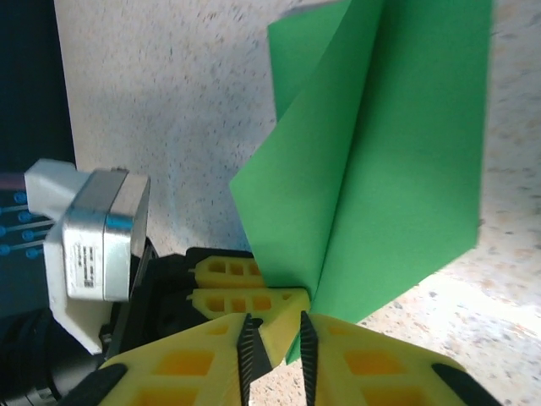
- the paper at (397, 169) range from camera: 5.4 inches
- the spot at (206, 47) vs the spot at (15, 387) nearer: The spot at (15, 387)
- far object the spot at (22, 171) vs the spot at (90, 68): The spot at (22, 171)
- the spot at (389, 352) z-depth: 2.7 inches
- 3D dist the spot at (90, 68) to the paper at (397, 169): 17.5 inches
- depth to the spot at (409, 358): 2.5 inches
